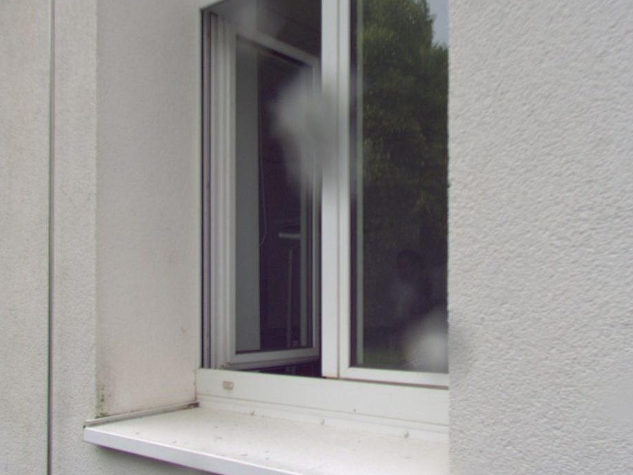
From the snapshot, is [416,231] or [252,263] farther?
[252,263]

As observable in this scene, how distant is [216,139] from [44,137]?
0.57m

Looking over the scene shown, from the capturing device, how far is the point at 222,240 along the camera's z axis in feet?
7.51

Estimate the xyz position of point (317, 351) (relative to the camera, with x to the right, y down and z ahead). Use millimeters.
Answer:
(3, 454, 2821)

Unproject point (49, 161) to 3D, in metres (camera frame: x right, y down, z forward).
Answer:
(-0.87, -0.24, 2.24)

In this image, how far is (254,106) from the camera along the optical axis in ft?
8.13

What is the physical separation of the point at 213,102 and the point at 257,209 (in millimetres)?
384

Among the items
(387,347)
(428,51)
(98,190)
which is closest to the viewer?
(428,51)

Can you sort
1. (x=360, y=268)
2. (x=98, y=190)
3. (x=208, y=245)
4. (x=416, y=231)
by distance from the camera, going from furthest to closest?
(x=208, y=245) > (x=98, y=190) > (x=360, y=268) > (x=416, y=231)

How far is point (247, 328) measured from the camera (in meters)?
2.39

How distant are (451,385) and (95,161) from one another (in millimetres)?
2971

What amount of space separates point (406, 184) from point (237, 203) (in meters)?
0.78

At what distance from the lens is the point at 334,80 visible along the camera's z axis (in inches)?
73.6

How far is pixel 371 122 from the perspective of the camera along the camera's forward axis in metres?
1.90

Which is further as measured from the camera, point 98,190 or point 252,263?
point 252,263

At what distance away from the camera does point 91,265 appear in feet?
6.97

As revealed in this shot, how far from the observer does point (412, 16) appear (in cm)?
125

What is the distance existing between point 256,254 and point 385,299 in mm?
745

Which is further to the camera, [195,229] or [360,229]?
[195,229]

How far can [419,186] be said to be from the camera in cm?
185

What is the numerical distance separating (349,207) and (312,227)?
0.87m

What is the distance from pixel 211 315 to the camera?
89.5 inches

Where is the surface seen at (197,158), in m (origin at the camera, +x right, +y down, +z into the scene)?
(-0.39, -0.25, 2.26)
